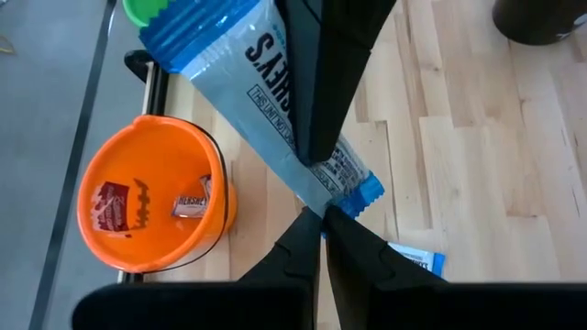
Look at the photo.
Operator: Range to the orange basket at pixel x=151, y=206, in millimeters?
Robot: 411 millimeters
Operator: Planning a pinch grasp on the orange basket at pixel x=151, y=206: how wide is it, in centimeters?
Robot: 17.1 centimeters
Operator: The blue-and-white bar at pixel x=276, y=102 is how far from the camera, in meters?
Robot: 0.088 meters
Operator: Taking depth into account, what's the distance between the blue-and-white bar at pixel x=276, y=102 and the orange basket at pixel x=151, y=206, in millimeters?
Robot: 385 millimeters
